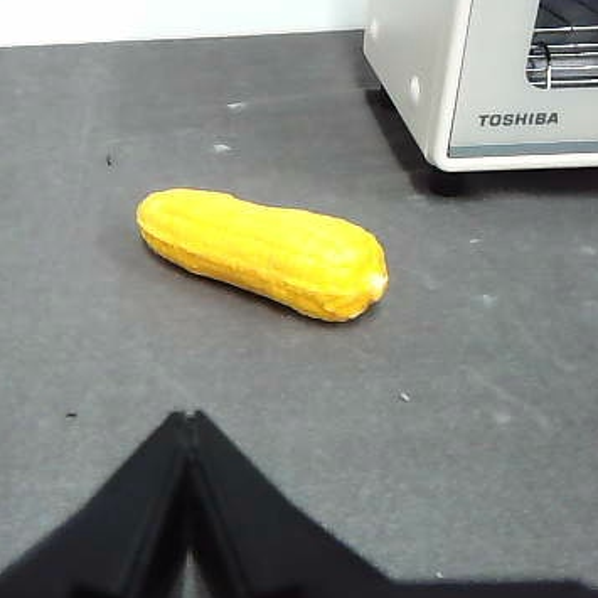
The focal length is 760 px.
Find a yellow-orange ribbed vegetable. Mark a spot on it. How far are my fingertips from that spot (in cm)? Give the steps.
Where the fingertips would meet: at (192, 466), depth ~ 12.3 cm
Yellow-orange ribbed vegetable: at (317, 263), depth ~ 32.7 cm
Forward = object depth - fingertip depth = 32.7 - 12.3 = 20.4 cm
Right of the fingertips ~ 5.5 cm
Down from the fingertips ~ -3.8 cm
Distance = sqrt(forward**2 + right**2 + down**2) = sqrt(20.4**2 + 5.5**2 + (-3.8)**2) = 21.5 cm
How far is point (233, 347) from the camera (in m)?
0.34
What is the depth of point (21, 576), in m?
0.08
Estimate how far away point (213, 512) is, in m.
0.09
